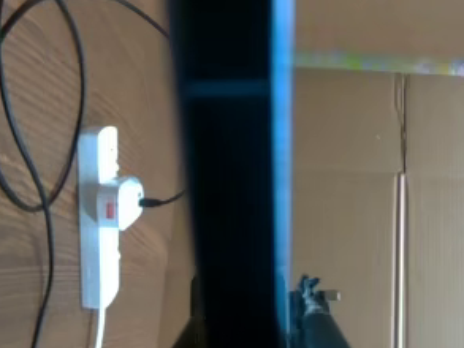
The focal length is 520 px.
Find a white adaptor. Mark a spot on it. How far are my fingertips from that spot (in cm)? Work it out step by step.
Where the fingertips would meet: at (241, 328), depth ~ 9.5 cm
White adaptor: at (110, 192), depth ~ 53.3 cm
Ahead = object depth - fingertip depth = 53.3 - 9.5 = 43.8 cm
Right of the fingertips ~ -14.0 cm
Down from the fingertips ~ 1.4 cm
Distance = sqrt(ahead**2 + right**2 + down**2) = sqrt(43.8**2 + (-14.0)**2 + 1.4**2) = 46.0 cm
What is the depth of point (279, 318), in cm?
6.4
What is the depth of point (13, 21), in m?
0.40
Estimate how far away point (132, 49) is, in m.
0.69
